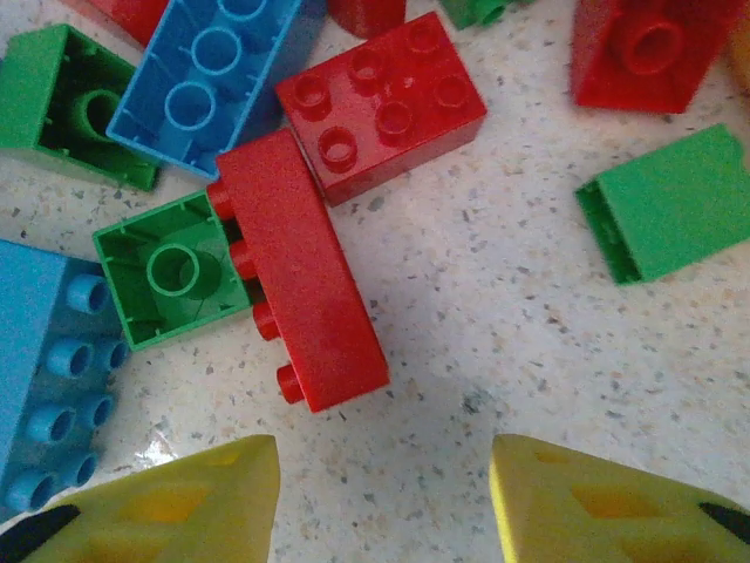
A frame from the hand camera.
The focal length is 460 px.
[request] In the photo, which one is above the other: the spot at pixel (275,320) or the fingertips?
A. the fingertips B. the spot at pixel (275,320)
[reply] B.
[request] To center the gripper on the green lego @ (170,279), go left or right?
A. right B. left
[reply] B.
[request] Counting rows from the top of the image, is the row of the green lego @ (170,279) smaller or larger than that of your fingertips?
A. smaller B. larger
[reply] A.
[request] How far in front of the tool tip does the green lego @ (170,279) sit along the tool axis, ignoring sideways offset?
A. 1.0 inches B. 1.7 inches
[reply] B.
